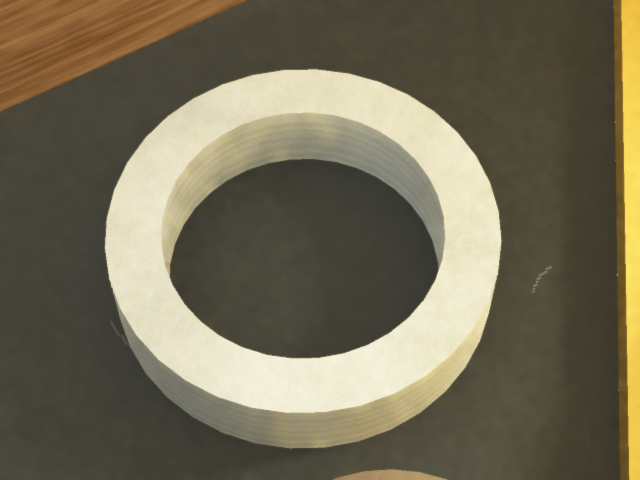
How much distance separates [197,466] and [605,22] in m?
0.190

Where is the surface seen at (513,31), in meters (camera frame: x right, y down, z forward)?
(0.060, -0.065, 0.450)

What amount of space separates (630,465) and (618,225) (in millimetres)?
77

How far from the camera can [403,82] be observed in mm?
441

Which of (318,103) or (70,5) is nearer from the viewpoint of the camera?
(318,103)

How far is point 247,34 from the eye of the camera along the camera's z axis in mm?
450

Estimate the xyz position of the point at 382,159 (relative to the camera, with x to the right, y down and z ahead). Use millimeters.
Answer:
(18, -23, 414)

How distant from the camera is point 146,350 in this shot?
14.71 inches

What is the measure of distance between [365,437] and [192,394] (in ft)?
0.157

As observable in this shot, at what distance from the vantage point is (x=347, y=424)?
1.219 ft

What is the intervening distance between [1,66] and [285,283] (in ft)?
1.648

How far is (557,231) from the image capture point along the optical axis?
16.33 inches

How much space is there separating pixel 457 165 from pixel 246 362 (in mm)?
82

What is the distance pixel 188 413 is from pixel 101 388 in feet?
0.082

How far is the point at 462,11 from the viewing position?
45.4cm

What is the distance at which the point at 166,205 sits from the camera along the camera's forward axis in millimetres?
392

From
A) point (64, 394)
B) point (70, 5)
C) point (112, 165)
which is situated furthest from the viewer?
point (70, 5)

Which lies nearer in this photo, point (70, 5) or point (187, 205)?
point (187, 205)

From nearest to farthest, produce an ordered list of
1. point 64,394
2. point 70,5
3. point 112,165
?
point 64,394, point 112,165, point 70,5

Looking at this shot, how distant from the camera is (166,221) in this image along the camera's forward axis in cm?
39.5

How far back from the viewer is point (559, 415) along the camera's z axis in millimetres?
387

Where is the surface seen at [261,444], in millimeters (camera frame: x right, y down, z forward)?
(-15, 54, 383)
